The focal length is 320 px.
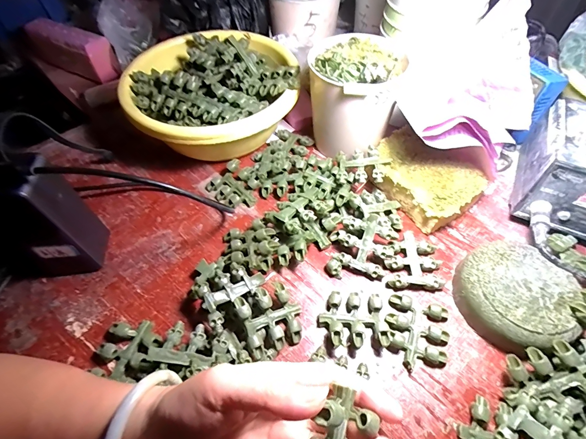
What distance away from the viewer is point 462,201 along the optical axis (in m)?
0.356

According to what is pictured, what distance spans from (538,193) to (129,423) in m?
0.414

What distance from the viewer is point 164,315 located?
0.324 m

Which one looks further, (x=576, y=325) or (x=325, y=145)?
(x=325, y=145)

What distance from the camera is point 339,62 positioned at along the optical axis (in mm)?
360

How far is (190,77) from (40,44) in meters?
0.391

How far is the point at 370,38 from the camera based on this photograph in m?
0.391

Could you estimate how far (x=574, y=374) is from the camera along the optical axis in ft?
0.840

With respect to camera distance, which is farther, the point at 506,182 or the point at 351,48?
the point at 506,182

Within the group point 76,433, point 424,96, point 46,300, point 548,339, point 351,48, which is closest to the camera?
point 76,433

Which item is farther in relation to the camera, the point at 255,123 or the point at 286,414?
the point at 255,123

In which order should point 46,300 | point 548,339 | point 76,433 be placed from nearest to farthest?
point 76,433, point 548,339, point 46,300

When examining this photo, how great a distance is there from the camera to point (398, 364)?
0.965ft

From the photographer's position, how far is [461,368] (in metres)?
0.291

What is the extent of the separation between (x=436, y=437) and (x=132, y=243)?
354 mm

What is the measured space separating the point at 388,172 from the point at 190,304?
26.3 cm

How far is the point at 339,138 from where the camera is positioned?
0.409 meters

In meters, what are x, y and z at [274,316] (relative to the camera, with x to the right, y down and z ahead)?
(-0.018, 0.091, 0.305)

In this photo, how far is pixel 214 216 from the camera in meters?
0.395

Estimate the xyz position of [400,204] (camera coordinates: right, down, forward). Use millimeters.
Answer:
(128, -18, 386)

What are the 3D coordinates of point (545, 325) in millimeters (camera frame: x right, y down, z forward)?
(215, 91, 277)

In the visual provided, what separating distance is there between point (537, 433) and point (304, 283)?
215mm

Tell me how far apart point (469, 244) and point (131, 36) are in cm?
63.3
